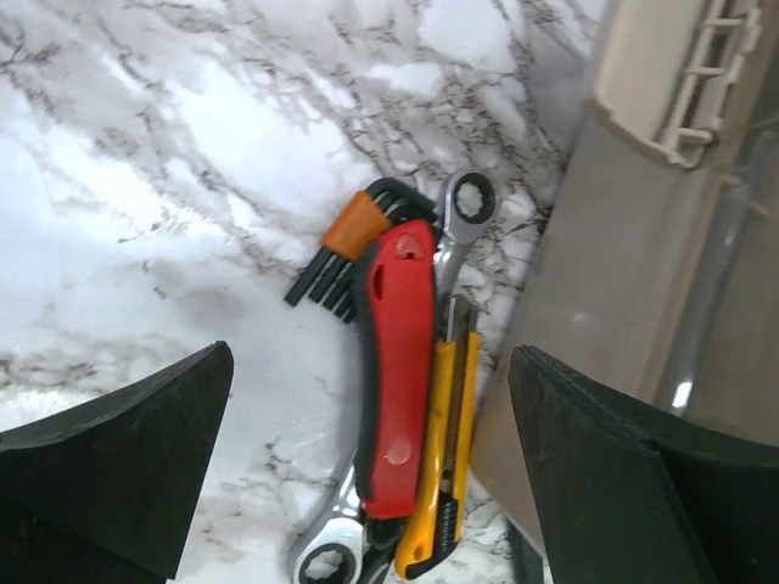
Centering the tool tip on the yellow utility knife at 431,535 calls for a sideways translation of 1.0 in right.
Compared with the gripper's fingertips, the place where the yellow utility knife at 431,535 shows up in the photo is lower.
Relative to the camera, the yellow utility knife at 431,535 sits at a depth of 9.4 in.
